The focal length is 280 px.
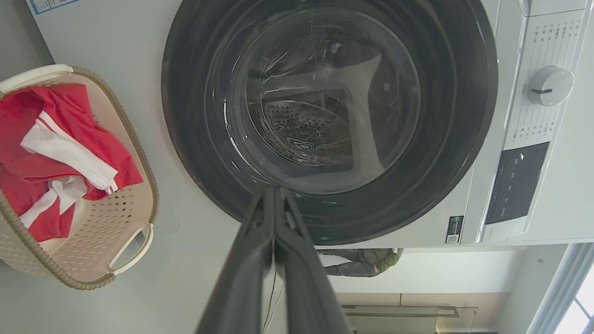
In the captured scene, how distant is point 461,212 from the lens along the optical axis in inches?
16.63

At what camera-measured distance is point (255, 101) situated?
0.374 m

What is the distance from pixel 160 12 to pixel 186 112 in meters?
0.122

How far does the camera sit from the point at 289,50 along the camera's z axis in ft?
1.111

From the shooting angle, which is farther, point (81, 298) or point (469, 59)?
point (81, 298)

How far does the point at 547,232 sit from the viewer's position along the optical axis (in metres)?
0.461

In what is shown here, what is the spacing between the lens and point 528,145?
1.186 ft

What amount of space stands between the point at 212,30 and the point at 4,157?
0.259 m

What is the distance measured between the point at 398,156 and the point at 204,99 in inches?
10.34

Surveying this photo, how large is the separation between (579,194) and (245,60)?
513 millimetres

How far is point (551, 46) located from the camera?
0.291 meters

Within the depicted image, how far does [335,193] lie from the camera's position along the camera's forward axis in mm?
407

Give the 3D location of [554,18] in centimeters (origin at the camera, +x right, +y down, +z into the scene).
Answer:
(25.9, -14.8, 27.5)

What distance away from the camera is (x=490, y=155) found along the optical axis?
36.8cm

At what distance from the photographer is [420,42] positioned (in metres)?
0.306

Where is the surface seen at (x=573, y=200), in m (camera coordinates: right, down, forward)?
(0.408, 0.049, 0.425)

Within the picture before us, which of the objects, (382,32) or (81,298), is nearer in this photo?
(382,32)

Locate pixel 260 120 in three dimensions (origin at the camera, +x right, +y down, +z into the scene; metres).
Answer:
(-0.051, -0.065, 0.390)

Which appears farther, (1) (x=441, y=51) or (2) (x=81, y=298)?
(2) (x=81, y=298)

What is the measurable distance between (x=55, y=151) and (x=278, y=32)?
281mm

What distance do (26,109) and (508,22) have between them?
510 millimetres
